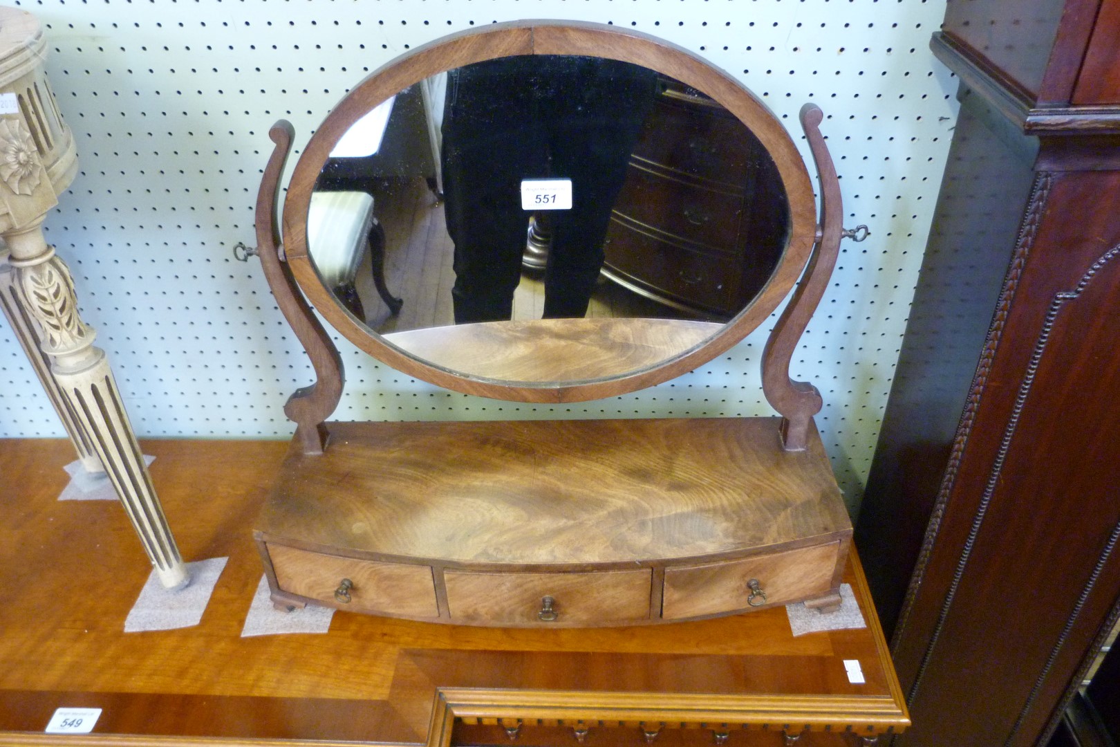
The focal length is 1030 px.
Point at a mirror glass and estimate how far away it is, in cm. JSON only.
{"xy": [545, 213], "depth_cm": 93.1}
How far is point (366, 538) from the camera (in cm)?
99.9
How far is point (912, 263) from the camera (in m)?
1.089
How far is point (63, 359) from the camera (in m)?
0.922
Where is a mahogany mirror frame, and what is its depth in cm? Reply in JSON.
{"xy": [551, 43], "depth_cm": 83.8}
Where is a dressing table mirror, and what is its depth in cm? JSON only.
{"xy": [551, 335], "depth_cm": 101.4}
